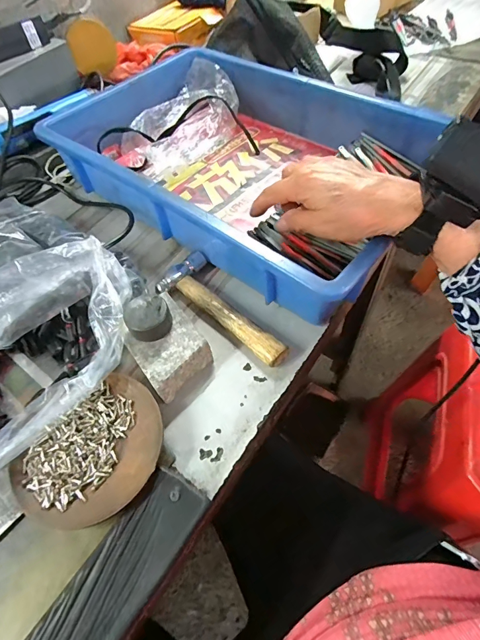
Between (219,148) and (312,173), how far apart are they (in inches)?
11.06

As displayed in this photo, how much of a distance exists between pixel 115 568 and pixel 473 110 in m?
0.790

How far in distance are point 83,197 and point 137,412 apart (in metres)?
0.326

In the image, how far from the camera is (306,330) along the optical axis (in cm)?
34.9

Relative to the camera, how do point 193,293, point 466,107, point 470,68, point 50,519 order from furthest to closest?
point 470,68, point 466,107, point 193,293, point 50,519

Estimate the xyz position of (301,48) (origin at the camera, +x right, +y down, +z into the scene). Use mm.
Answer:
(89, -392, 533)

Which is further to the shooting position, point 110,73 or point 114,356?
point 110,73

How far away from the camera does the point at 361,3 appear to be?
56.5cm

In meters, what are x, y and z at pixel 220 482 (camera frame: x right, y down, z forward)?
(-0.015, 0.122, 0.279)

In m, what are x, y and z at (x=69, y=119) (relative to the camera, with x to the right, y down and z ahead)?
(-0.215, -0.252, 0.465)

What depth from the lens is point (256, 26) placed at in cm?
54.2

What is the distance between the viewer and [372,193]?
26.9cm

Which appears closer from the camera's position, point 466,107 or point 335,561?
point 335,561

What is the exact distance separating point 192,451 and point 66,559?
108 mm

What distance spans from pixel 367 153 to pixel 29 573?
520mm

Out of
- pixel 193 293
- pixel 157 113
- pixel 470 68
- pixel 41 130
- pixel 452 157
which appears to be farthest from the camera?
pixel 470 68

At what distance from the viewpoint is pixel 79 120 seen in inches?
18.73

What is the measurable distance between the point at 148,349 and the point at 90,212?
248mm

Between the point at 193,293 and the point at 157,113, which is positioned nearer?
the point at 193,293

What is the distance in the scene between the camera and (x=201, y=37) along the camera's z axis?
688 millimetres

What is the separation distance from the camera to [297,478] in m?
0.443

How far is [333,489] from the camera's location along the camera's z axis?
0.425m

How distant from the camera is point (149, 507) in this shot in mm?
262
